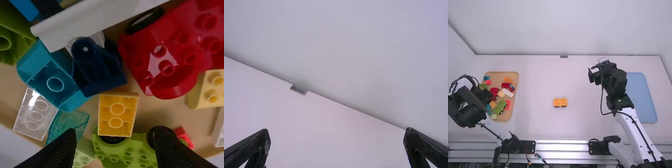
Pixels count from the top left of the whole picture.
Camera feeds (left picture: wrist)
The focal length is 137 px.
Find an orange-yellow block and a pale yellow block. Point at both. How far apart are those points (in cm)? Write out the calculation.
Orange-yellow block: pixel (117, 115), depth ≈ 12.1 cm
Pale yellow block: pixel (210, 89), depth ≈ 11.0 cm
Difference in the image plane ≈ 7.8 cm
Depth difference = 12.1 - 11.0 = 1.1 cm
Total distance = √(difference in the image plane² + depth difference²) = √(7.8² + 1.1²) = 7.9 cm
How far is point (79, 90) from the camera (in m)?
0.104
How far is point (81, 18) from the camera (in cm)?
6.8
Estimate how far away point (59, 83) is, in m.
0.103
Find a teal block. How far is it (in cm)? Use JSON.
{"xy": [52, 82], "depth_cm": 10.2}
